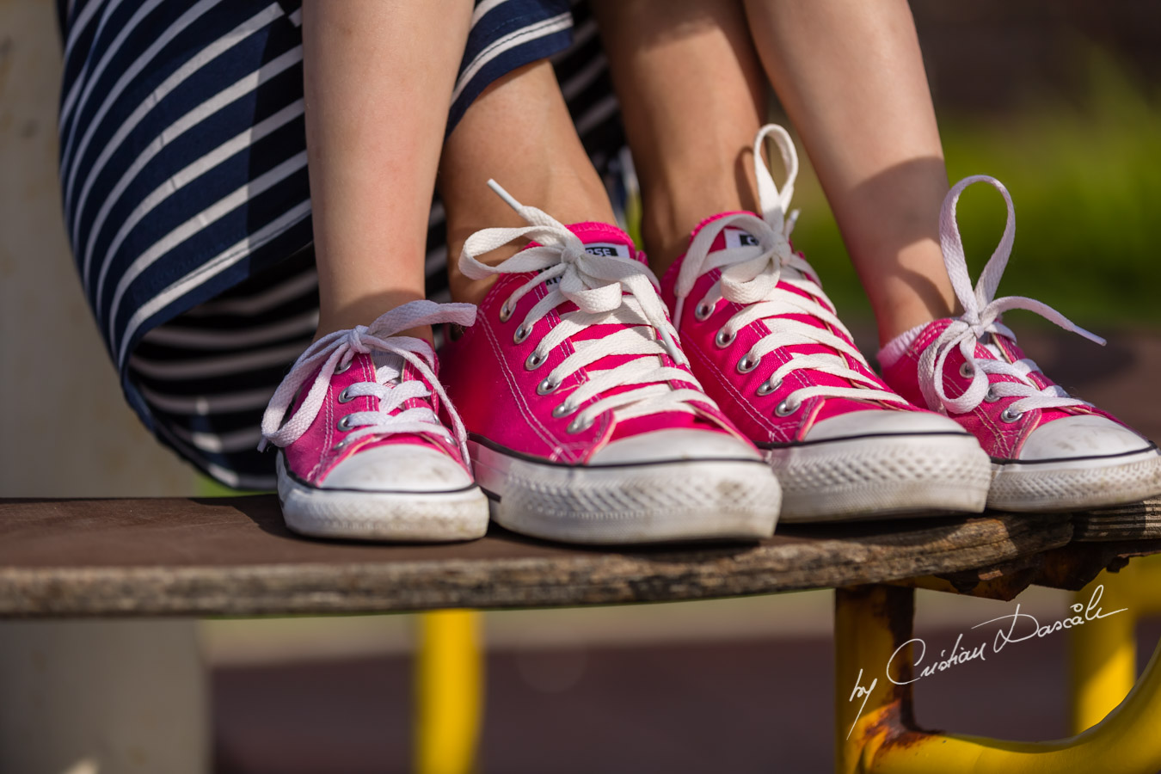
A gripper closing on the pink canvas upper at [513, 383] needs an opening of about 0.09 m.
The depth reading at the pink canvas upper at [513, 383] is 0.62 m.
